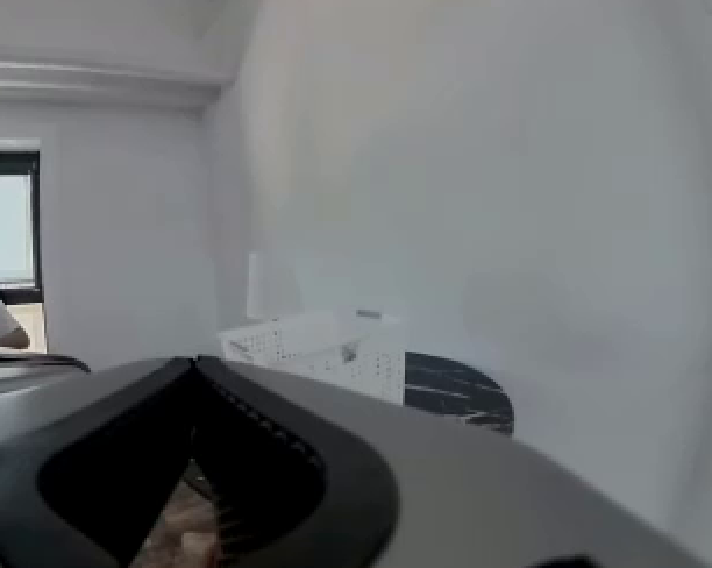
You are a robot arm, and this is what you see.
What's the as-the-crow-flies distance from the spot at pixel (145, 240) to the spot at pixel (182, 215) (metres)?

0.29 m

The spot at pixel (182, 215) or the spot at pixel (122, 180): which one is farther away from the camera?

the spot at pixel (182, 215)

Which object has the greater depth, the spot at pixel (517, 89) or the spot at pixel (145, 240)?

the spot at pixel (145, 240)

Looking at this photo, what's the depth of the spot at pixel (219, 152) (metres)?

1.85 m

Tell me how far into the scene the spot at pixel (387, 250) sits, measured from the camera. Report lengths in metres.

1.24 m

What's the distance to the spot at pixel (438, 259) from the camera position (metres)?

1.12 m

